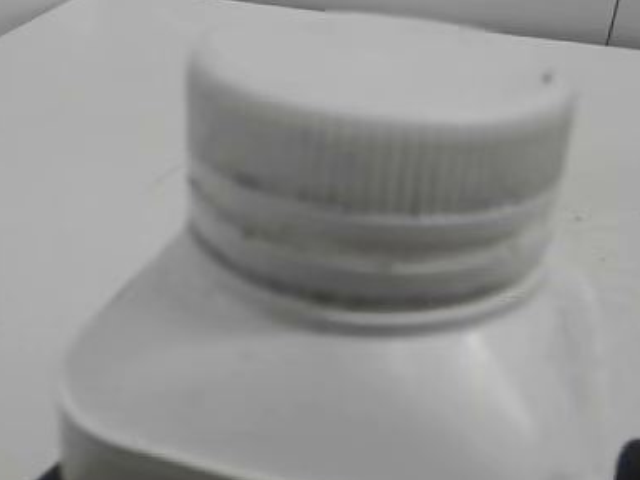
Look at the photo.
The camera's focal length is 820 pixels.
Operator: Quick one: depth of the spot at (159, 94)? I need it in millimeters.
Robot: 450 millimeters
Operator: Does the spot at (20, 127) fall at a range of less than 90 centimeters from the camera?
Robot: yes
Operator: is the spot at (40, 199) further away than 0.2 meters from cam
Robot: yes
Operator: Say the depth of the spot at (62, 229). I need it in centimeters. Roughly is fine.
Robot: 33 centimeters
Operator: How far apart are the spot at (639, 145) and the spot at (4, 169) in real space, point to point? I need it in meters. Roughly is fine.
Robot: 0.32 meters
